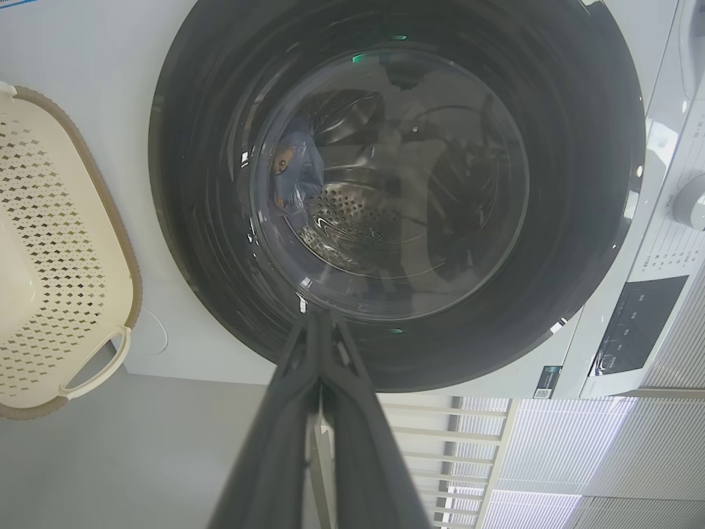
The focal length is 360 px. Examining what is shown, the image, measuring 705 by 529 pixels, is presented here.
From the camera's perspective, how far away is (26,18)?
313mm

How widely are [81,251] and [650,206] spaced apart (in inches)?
24.04

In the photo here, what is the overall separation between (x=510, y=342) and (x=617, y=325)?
12.8 centimetres

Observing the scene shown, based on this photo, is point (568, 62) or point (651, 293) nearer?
point (568, 62)

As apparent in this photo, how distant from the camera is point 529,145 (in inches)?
12.85

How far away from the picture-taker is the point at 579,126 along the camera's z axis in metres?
0.288

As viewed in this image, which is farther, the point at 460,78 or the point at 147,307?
the point at 147,307

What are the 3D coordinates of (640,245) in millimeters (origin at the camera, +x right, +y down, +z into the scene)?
(283, -18, 364)

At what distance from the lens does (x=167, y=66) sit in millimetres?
310

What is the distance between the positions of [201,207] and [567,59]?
1.107 ft

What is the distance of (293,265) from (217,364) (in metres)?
0.205

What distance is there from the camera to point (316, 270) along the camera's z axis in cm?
45.2

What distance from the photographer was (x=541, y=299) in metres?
0.379

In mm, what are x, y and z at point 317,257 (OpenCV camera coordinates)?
(-43, -8, 451)

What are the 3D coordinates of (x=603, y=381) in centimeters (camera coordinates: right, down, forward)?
(30.9, 14.5, 46.0)

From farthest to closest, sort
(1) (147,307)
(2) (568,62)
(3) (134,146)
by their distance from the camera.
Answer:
1. (1) (147,307)
2. (3) (134,146)
3. (2) (568,62)

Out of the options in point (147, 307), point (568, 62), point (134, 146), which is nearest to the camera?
point (568, 62)

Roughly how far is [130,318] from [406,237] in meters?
0.356

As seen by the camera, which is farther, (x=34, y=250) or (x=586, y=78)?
(x=34, y=250)

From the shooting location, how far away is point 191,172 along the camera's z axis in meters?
0.341

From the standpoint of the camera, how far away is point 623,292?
15.48 inches

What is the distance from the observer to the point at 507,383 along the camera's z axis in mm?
472

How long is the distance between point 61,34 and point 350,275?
39.4 centimetres
